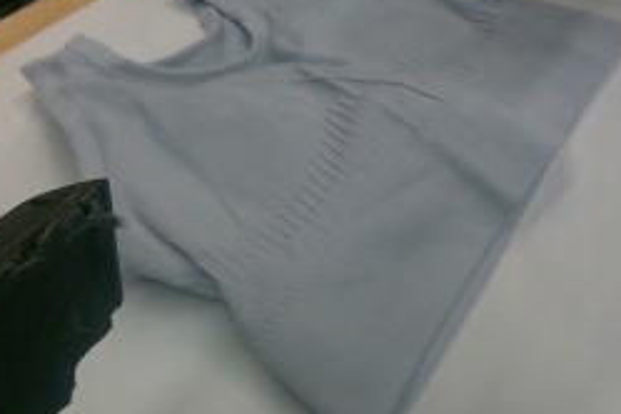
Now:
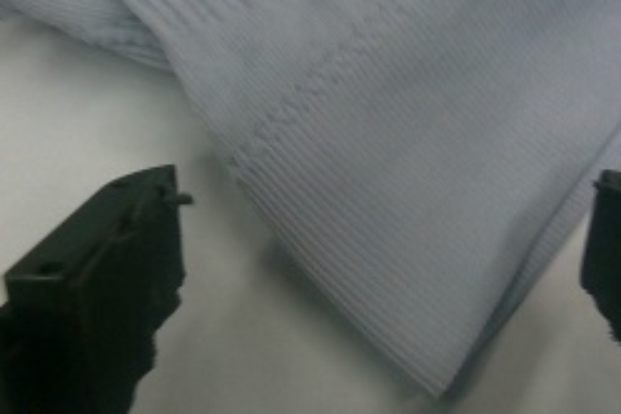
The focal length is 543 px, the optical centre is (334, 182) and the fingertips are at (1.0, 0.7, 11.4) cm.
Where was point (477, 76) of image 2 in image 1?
[375, 282]
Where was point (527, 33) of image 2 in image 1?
[399, 258]
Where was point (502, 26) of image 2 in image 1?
[385, 256]
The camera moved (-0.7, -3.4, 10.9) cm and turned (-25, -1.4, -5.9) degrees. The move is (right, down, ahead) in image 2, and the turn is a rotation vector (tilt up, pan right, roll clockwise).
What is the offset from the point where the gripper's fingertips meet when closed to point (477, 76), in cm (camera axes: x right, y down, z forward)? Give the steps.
Match in image 1: (375, 282)
Lens distortion: small
Corrected for the turn = (375, 282) rotated by (25, 1.4, 5.9) degrees = (391, 46)
Disparity in x = 391 − 477 = -86 px
Pixels from centre = 391 − 334 = 57 px
Depth = (focal length × move right − pixels from centre × move ahead) / disparity = (543 × (-0.7) − 57 × 10.9) / (-86) = (-380.1 − 621.3) / (-86) = -1001.4 / (-86) = 11.6 cm
Right of the camera = (x − centre x) × depth / focal length = (477 − 334) × 11.6 / 543 = 3.1 cm
Down from the camera = (y − centre y) × depth / focal length = (76 − 182) × 11.6 / 543 = -2.3 cm
Offset = (right, down, depth) − fingertips = (3.1, -2.3, 11.6) − (1.0, 0.7, 11.4) = (2.1, -3.0, 0.2) cm
Between the fingers? no
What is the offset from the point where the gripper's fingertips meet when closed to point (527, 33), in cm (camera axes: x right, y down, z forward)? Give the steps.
Match in image 1: (399, 258)
Lens distortion: small
Corrected for the turn = (399, 258) rotated by (25, 1.4, 5.9) degrees = (419, 23)
Disparity in x = 419 − 527 = -108 px
Pixels from centre = 419 − 334 = 85 px
Depth = (focal length × move right − pixels from centre × move ahead) / disparity = (543 × (-0.7) − 85 × 10.9) / (-108) = (-380.1 − 926.5) / (-108) = -1306.6 / (-108) = 12.1 cm
Right of the camera = (x − centre x) × depth / focal length = (527 − 334) × 12.1 / 543 = 4.3 cm
Down from the camera = (y − centre y) × depth / focal length = (33 − 182) × 12.1 / 543 = -3.3 cm
Offset = (right, down, depth) − fingertips = (4.3, -3.3, 12.1) − (1.0, 0.7, 11.4) = (3.3, -4.0, 0.7) cm
Between the fingers? no
